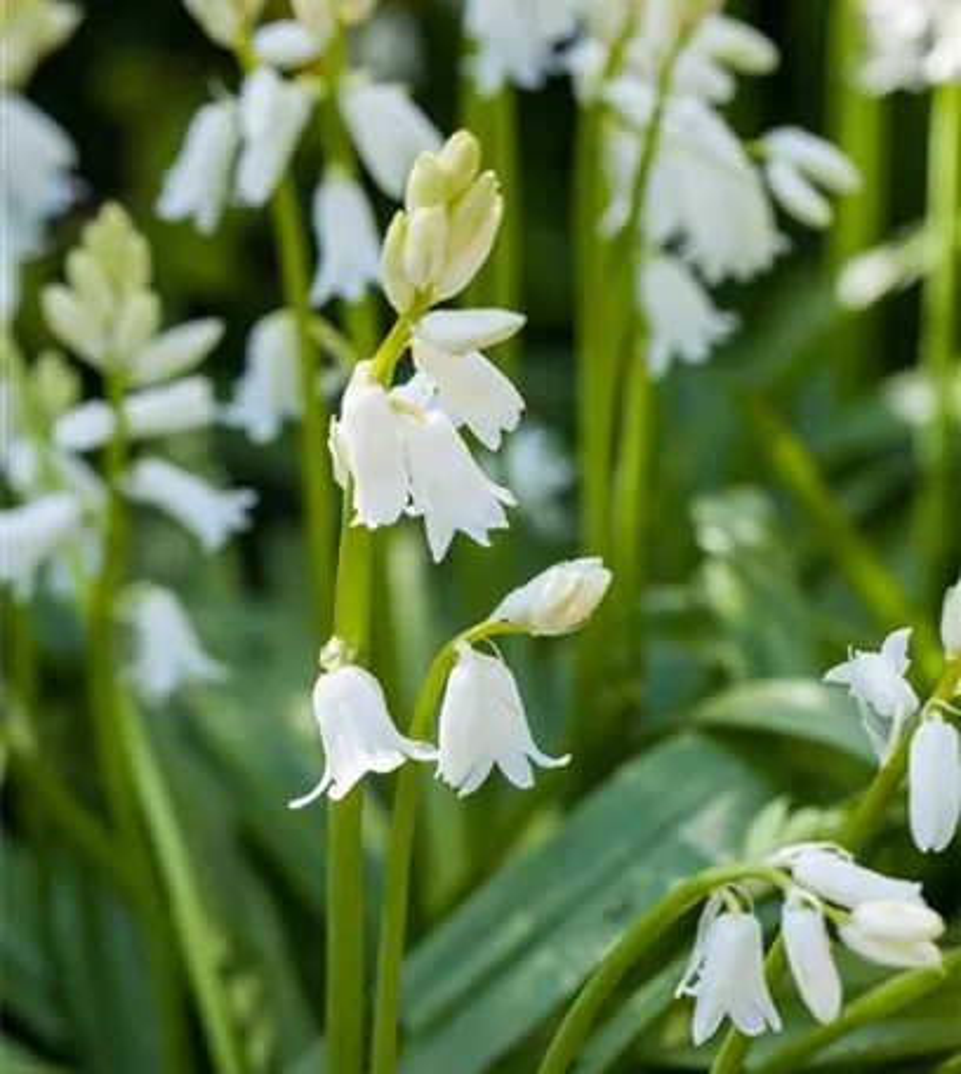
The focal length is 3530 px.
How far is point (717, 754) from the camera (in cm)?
51.7
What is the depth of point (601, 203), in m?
0.53
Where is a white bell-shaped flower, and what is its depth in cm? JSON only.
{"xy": [370, 451], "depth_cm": 37.7}
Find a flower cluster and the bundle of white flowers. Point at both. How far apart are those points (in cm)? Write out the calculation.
Flower cluster: pixel (443, 359), depth ≈ 38.2 cm
Bundle of white flowers: pixel (130, 418), depth ≈ 52.5 cm
Gap in the image plane ≈ 4.8 cm
Depth gap = 52.5 − 38.2 = 14.3 cm
Distance = √(gap in the image plane² + depth gap²) = √(4.8² + 14.3²) = 15.1 cm
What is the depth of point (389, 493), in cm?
37.9
